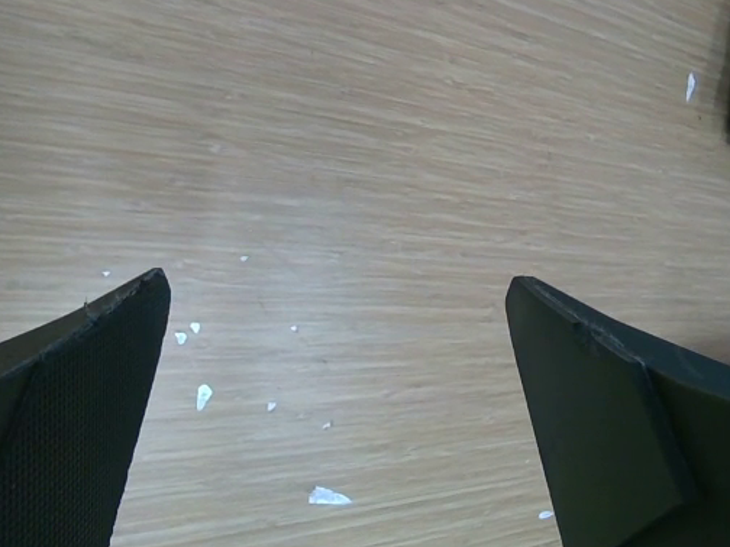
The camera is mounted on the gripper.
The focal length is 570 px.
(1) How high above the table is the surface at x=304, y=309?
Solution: 0.000 meters.
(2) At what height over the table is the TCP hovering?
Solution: 0.218 meters.
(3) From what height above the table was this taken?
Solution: 0.351 meters.
